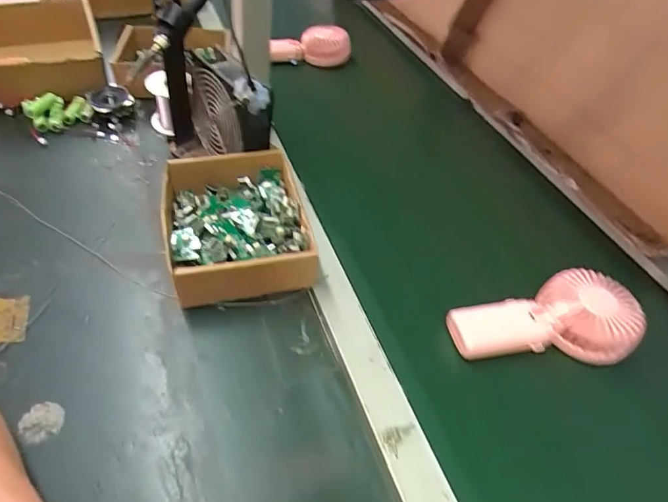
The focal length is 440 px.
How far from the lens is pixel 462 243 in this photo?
642 millimetres

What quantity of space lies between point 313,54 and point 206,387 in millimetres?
640

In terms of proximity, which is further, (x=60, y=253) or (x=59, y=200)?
(x=59, y=200)

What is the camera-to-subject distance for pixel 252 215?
18.46 inches

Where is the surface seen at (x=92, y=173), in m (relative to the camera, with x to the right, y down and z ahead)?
(-0.297, -0.095, 0.524)

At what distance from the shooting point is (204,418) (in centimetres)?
36.0

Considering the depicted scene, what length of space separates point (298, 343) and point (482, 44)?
24.83 inches

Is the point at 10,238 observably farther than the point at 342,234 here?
No

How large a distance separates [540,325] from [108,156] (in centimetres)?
53.2

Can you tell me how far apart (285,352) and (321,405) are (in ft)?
0.186

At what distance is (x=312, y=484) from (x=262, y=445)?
4.8cm

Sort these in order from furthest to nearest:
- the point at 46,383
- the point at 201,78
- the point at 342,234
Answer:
the point at 342,234 > the point at 201,78 > the point at 46,383

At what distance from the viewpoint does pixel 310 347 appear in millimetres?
412

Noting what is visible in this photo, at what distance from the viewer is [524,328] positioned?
1.428 feet

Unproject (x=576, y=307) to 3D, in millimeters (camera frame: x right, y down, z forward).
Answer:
(232, 54, 441)

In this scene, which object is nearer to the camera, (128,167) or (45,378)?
(45,378)

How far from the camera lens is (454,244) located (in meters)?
0.637

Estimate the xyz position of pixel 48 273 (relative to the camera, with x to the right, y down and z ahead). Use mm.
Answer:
(-282, 22, 422)

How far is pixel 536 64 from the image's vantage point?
0.717 meters

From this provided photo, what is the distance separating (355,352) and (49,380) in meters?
0.261

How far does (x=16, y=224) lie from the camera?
1.487 ft

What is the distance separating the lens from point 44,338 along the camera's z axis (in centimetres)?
38.2

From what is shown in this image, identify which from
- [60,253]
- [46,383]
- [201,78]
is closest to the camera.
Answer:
[46,383]
